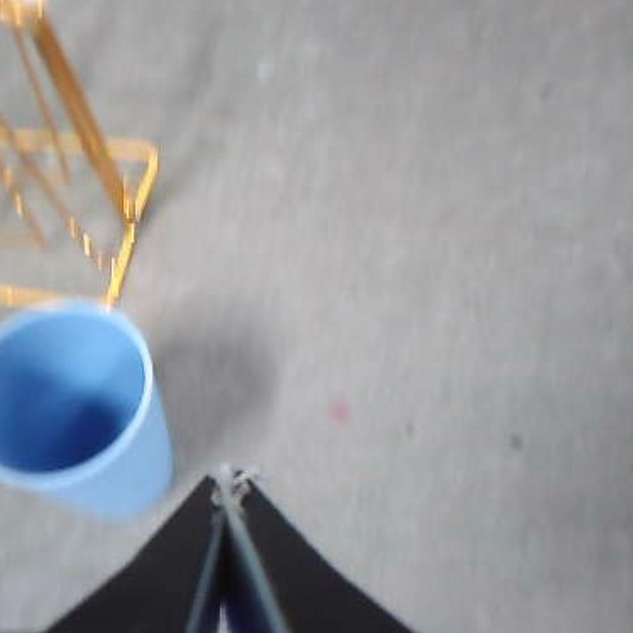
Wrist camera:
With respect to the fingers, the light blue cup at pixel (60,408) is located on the left.
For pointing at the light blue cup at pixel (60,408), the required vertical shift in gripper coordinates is down.
